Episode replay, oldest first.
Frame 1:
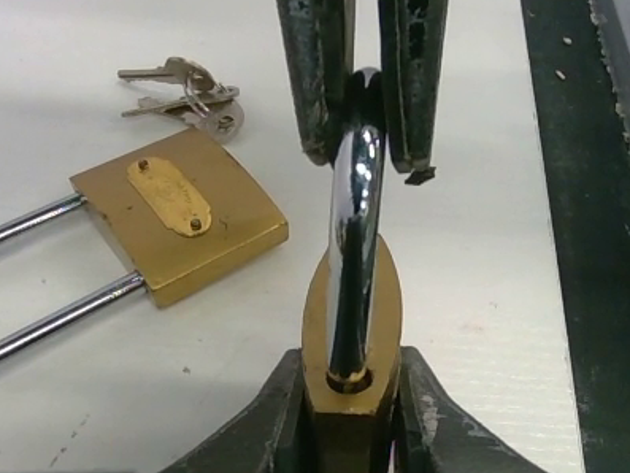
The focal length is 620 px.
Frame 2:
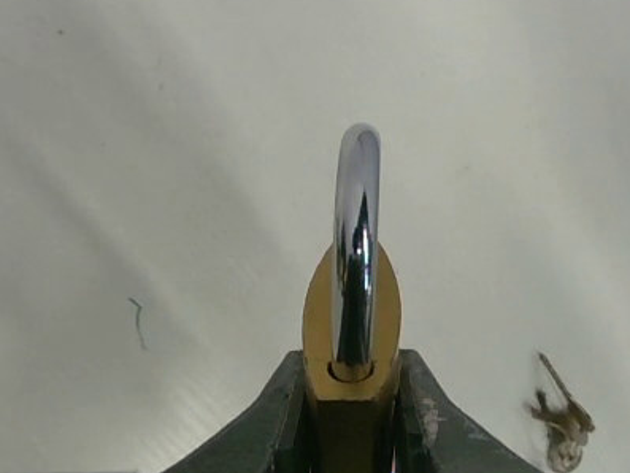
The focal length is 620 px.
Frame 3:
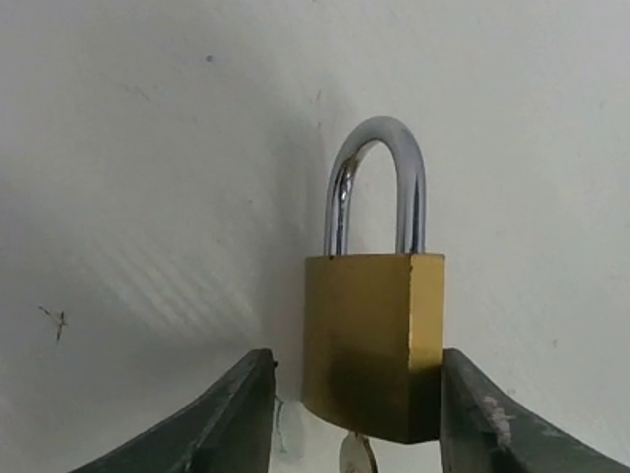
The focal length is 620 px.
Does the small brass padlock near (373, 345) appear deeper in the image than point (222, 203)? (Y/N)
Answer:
N
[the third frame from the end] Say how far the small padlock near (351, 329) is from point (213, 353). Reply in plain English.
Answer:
Close to 9.1cm.
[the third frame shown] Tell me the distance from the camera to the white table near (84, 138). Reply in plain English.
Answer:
13.8cm from the camera.
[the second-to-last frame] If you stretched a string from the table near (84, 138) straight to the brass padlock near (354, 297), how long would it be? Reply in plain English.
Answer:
13.8cm
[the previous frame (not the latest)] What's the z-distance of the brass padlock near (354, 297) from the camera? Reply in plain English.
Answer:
The camera is 9.1cm from the brass padlock near (354, 297).
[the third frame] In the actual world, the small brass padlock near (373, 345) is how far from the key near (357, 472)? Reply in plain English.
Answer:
My estimate is 3.6cm.
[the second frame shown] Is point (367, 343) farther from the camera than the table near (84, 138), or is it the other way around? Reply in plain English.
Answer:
The table near (84, 138), I'd say.
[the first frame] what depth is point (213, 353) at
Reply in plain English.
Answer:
About 17.1cm.
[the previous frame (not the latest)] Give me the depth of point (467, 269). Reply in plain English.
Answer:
The depth is 27.5cm.
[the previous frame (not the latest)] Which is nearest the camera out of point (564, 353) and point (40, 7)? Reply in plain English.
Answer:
Point (40, 7).
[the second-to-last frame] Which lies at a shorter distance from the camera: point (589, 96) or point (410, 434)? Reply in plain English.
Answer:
Point (410, 434) is closer to the camera.
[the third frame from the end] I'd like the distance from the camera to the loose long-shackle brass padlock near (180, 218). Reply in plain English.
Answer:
Around 18.6cm.
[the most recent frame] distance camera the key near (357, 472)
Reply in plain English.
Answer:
Its depth is about 14.4cm.
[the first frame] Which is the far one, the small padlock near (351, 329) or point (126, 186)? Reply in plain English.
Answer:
Looks like point (126, 186).
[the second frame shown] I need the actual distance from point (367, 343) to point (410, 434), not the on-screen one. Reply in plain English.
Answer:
About 1.5cm.
